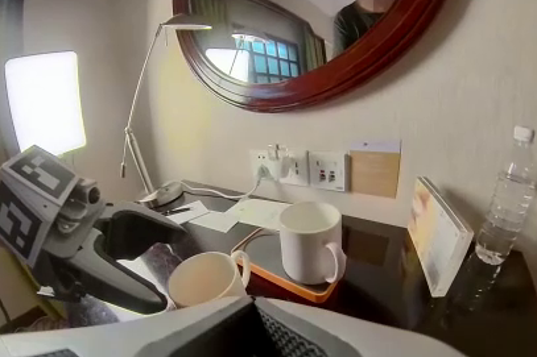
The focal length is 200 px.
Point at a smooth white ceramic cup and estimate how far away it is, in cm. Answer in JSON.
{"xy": [298, 233], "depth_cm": 22.6}
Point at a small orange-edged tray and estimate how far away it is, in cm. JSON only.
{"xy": [260, 245], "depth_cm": 36.0}
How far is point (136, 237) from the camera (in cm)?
22.4
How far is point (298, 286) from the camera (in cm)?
26.0
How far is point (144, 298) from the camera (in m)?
0.139
